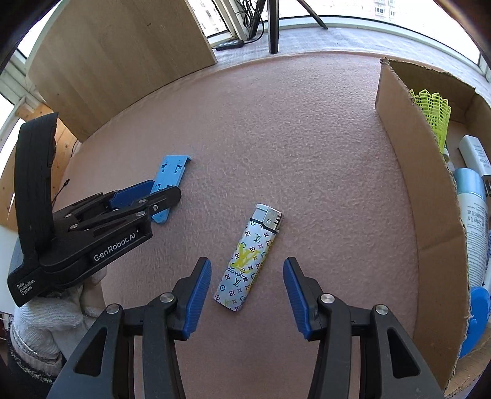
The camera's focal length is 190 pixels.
estimated depth of the white patterned lighter near (261, 230): 13.9 centimeters.
the white patterned lighter near (261, 230) real width: 2.3 centimeters.
